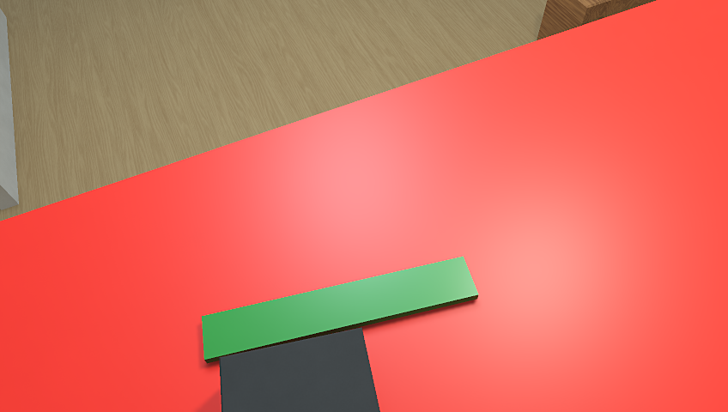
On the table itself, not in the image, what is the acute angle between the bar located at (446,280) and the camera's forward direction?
about 80°
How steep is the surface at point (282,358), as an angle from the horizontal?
about 0°
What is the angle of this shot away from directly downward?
about 36°
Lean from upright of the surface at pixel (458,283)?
about 90°
